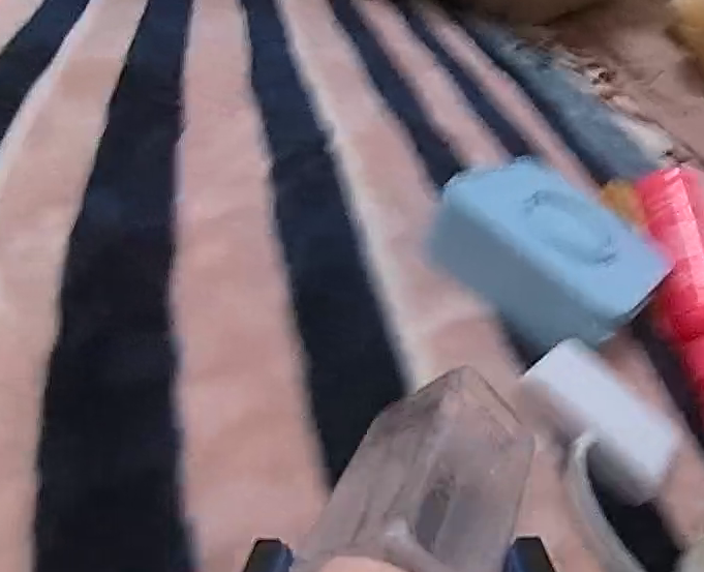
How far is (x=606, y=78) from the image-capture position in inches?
22.56

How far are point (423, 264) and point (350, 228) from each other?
0.095 feet

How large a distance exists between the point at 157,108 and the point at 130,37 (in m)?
0.099

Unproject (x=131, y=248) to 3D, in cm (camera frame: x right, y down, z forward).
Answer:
(-6.7, -1.3, 18.5)

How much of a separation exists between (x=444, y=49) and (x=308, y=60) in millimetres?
161

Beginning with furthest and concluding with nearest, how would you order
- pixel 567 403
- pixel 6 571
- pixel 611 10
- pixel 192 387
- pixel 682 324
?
pixel 611 10 > pixel 682 324 > pixel 567 403 > pixel 192 387 > pixel 6 571

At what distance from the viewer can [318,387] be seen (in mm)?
164

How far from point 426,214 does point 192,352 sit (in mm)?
125

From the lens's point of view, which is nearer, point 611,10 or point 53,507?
point 53,507

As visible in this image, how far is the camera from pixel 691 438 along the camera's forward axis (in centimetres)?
19.8

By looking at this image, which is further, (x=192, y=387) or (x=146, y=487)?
(x=192, y=387)

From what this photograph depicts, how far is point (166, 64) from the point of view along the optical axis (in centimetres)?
30.7

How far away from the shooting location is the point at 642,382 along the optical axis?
0.215 meters

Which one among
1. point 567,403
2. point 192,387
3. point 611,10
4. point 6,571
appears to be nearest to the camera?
point 6,571

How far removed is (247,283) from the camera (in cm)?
18.8

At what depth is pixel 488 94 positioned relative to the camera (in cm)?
41.9

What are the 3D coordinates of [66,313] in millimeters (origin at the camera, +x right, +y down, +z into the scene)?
(-76, 5, 158)

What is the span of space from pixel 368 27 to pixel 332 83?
15.4 cm

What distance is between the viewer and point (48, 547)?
0.109m

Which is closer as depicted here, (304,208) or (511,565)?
(511,565)

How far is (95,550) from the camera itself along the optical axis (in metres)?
0.112

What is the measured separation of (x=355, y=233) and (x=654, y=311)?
132mm

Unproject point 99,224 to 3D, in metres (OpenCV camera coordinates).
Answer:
(-0.079, -0.021, 0.190)
